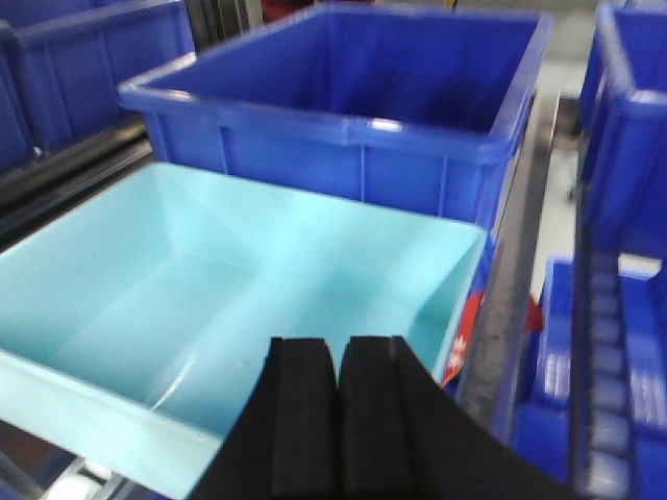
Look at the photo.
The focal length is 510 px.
**Say the depth of the bin seen at (x=208, y=270). In inches, please. Round it.**
20 inches.

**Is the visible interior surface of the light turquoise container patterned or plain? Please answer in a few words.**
Plain, without a pattern

**How far from the bin seen at (x=208, y=270) is pixel (x=433, y=79)? In inches, please. Round it.**
21 inches.

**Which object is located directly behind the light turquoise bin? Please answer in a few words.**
A blue bin

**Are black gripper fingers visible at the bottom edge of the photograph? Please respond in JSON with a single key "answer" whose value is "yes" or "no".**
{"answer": "yes"}

